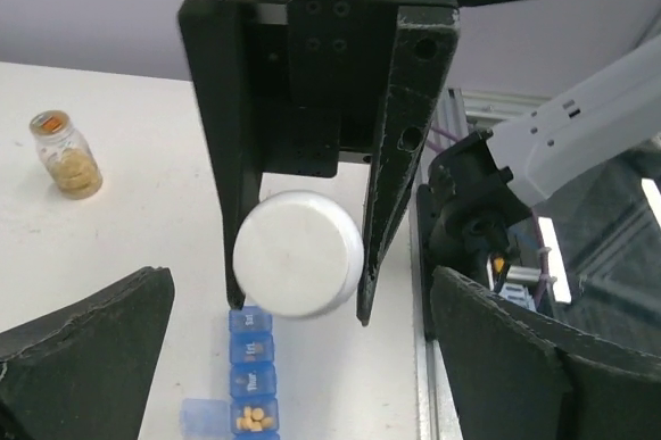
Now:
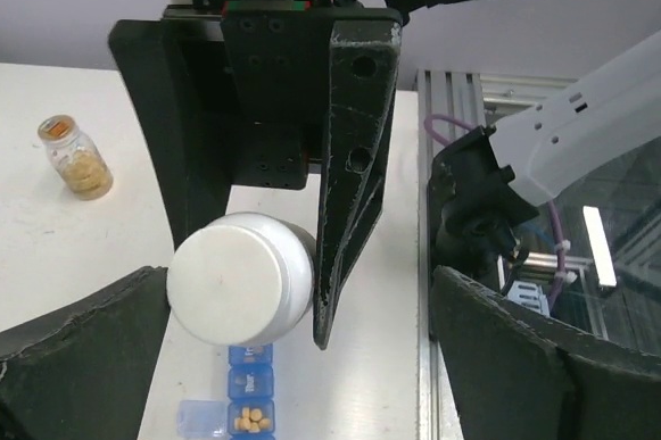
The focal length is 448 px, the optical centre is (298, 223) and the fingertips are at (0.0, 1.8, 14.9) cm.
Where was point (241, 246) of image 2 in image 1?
[308, 221]
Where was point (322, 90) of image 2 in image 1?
[377, 73]
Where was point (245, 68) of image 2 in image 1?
[302, 51]
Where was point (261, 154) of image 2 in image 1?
[298, 140]
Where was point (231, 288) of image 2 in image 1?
[298, 262]
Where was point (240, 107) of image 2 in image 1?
[289, 91]
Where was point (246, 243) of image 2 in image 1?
[313, 218]
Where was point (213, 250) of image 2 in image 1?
[280, 225]
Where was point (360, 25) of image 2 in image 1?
[423, 10]
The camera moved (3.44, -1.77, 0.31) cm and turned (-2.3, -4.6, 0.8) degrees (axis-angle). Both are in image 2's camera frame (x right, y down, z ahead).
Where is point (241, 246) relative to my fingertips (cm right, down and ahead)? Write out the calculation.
Match in image 1: (308, 221)
Lens distortion: small
With the camera's turn undone = (308, 221) rotated by (2.3, 4.6, -0.8) degrees = (344, 203)
Disparity in x = 344 − 241 = 103 px
Pixels from centre = 344 − 298 = 46 px
Depth = (focal length × move right − pixels from centre × move ahead) ÷ disparity = (448 × 3.44 − 46 × 0.31) ÷ 103 = (1541.12 − 14.26) ÷ 103 = 1526.86 ÷ 103 = 14.8 cm
Right of the camera = (x − centre x) × depth ÷ focal length = (241 − 298) × 14.8 ÷ 448 = -1.9 cm
Down from the camera = (y − centre y) × depth ÷ focal length = (246 − 223) × 14.8 ÷ 448 = 0.8 cm
Offset = (right, down, depth) − fingertips = (-1.9, 0.8, 14.8) − (0.0, 1.8, 14.9) = (-1.9, -1.0, -0.1) cm
Would closing now pinch that exact spot? maybe
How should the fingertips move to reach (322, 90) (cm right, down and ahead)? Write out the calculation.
Match in image 1: (377, 73)
Lens distortion: small
With the camera's turn undone = (377, 73) rotated by (2.3, 4.6, -0.8) degrees = (414, 48)
Disparity in x = 414 − 322 = 92 px
Pixels from centre = 414 − 298 = 116 px
Depth = (focal length × move right − pixels from centre × move ahead) ÷ disparity = (448 × 3.44 − 116 × 0.31) ÷ 92 = (1541.12 − 35.96) ÷ 92 = 1505.16 ÷ 92 = 16.4 cm
Right of the camera = (x − centre x) × depth ÷ focal length = (322 − 298) × 16.4 ÷ 448 = 0.9 cm
Down from the camera = (y − centre y) × depth ÷ focal length = (90 − 223) × 16.4 ÷ 448 = -4.9 cm
Offset = (right, down, depth) − fingertips = (0.9, -4.9, 16.4) − (0.0, 1.8, 14.9) = (0.9, -6.7, 1.5) cm
Would closing now pinch that exact spot? no
